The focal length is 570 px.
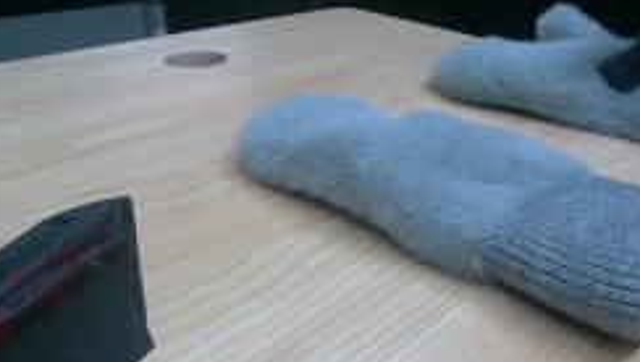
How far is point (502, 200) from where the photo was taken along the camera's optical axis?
0.221 m

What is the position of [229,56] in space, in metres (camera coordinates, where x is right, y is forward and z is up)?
(-0.075, 0.491, 0.104)

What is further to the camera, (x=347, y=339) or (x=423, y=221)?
(x=423, y=221)

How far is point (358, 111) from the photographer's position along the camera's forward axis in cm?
29.2

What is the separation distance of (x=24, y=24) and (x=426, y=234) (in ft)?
3.194

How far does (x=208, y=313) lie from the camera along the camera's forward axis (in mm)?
200

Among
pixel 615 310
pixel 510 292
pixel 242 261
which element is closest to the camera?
pixel 615 310

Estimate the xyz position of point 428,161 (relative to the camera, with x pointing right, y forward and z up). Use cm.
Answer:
(4.7, 24.2, 0.8)

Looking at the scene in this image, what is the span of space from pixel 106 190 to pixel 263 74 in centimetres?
19.6

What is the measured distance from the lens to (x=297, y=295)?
208 millimetres

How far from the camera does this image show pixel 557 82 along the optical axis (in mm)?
353

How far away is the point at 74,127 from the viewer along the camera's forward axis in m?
0.350

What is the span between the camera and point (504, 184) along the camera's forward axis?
231mm

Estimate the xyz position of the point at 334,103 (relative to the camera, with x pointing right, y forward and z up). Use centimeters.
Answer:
(0.8, 30.3, 4.1)

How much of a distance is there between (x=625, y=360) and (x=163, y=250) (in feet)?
0.573

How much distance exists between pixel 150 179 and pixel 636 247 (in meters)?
0.219

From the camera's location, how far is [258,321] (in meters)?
0.196

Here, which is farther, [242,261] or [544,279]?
[242,261]

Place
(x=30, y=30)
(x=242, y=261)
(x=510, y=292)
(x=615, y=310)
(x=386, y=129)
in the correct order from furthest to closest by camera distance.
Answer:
(x=30, y=30)
(x=386, y=129)
(x=242, y=261)
(x=510, y=292)
(x=615, y=310)

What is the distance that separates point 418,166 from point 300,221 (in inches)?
2.27

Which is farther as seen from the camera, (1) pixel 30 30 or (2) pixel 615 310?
(1) pixel 30 30

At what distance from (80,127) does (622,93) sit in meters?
0.328

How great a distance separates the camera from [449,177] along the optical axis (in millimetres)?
235
